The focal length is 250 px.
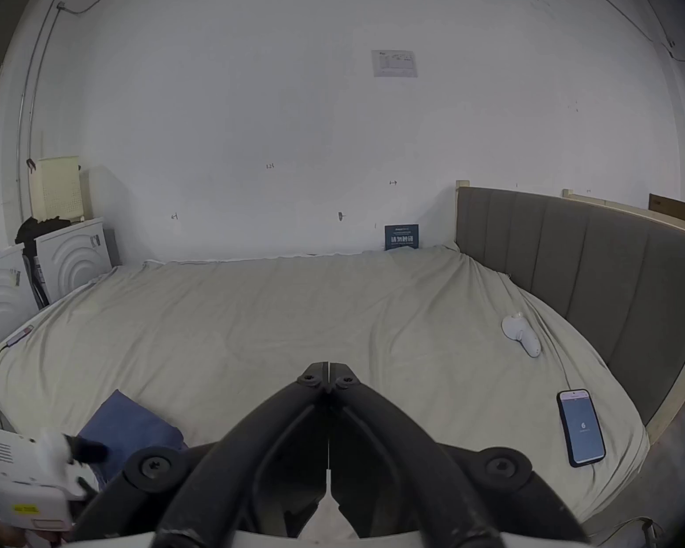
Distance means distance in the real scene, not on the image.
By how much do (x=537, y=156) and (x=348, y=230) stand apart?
123.0cm

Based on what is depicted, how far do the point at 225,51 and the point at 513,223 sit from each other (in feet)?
5.263

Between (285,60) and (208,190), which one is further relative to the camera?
(208,190)

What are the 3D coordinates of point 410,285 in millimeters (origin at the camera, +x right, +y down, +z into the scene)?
(213, 38, 768)

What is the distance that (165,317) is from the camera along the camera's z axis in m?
0.643

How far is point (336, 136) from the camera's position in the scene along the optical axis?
3.608 feet

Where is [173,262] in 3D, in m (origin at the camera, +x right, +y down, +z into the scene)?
(-0.966, -0.056, 1.217)

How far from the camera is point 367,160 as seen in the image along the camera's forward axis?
1.141 metres

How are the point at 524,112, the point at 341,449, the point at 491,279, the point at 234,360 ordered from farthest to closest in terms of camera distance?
the point at 524,112 > the point at 491,279 > the point at 234,360 > the point at 341,449

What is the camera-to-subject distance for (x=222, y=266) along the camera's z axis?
109.2 centimetres

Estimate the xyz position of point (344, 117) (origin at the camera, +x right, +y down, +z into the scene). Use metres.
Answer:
(0.018, -0.759, 1.065)

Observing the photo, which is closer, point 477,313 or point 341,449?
point 341,449

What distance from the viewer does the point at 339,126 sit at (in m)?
1.080

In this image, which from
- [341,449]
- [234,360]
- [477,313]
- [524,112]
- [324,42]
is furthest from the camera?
[524,112]

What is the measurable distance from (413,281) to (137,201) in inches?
66.00

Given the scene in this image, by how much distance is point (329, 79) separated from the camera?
98.8 centimetres

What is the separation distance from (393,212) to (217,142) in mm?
1008

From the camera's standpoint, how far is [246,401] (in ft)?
1.270

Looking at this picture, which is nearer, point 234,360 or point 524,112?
point 234,360

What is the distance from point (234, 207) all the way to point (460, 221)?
114.7 centimetres

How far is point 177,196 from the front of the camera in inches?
47.34

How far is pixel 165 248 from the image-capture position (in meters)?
1.318

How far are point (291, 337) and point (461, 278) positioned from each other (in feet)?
1.819
